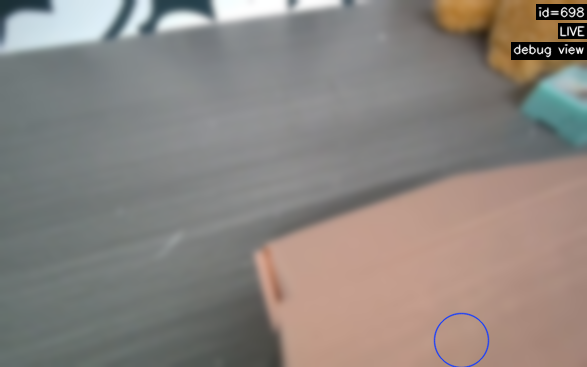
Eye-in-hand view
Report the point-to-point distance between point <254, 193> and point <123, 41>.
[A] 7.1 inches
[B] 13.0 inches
B
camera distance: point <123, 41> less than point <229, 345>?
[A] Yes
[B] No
B
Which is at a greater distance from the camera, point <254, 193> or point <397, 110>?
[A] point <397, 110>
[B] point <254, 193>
A
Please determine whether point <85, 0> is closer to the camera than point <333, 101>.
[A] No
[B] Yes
A
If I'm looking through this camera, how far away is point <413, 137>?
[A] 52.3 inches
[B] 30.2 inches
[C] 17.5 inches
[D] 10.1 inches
D
